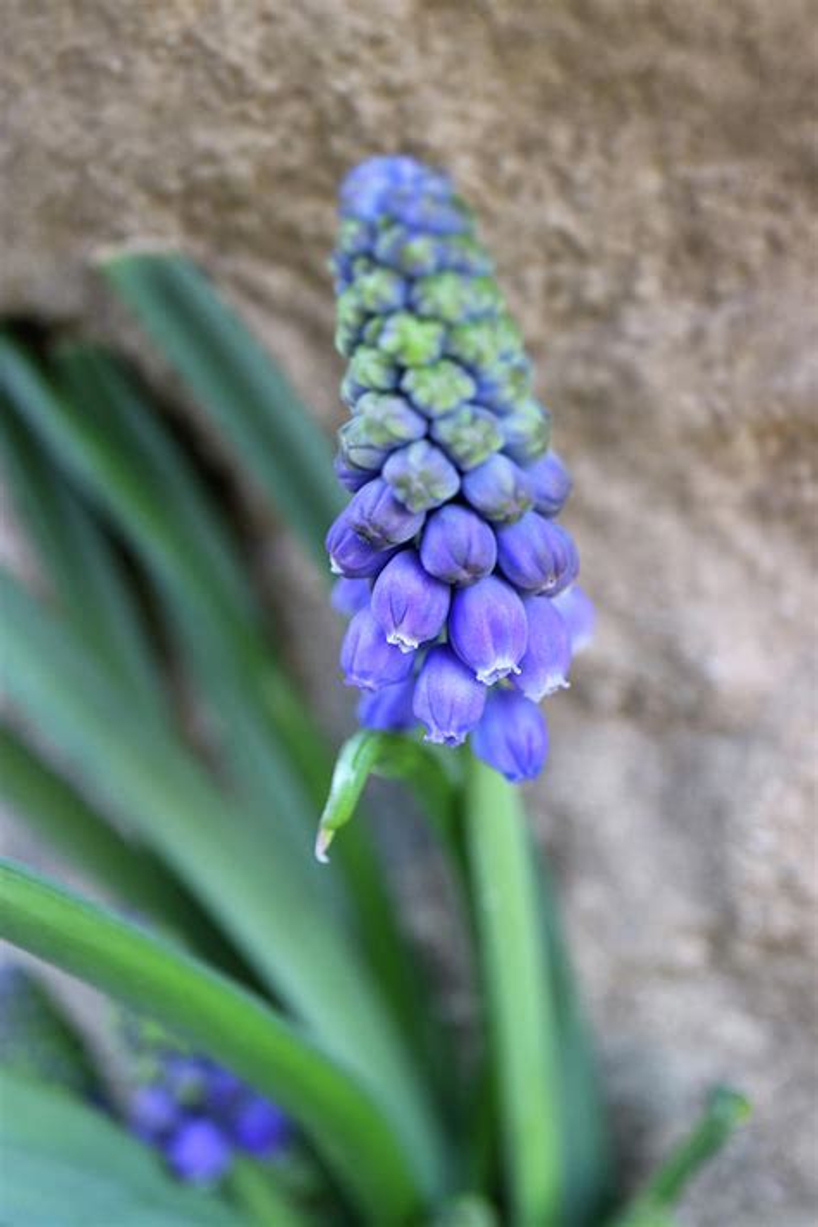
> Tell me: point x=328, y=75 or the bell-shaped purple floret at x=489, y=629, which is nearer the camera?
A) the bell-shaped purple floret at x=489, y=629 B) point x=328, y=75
A
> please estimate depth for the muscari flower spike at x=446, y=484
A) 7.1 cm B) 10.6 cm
B
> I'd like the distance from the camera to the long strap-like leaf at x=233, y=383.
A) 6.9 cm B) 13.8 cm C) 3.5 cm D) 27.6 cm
B
